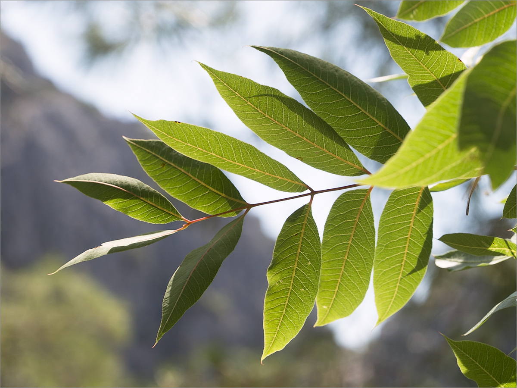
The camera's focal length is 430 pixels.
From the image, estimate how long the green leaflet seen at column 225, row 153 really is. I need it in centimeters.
6.9 centimeters
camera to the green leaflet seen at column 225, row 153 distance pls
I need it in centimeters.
15.8 centimeters
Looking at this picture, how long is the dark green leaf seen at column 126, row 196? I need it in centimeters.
5.0 centimeters
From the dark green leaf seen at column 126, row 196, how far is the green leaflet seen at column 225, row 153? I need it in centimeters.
4.2 centimeters
